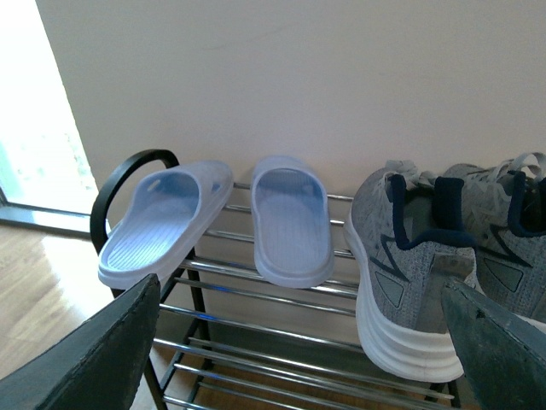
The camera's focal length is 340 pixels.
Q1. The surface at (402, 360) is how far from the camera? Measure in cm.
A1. about 23.6cm

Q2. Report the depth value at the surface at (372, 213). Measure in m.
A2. about 0.314m

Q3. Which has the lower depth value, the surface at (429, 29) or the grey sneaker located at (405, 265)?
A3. the grey sneaker located at (405, 265)

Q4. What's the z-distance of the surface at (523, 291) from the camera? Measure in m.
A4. about 0.234m

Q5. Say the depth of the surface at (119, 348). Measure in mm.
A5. about 76mm

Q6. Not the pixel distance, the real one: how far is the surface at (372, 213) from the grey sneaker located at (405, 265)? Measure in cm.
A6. about 9.6cm

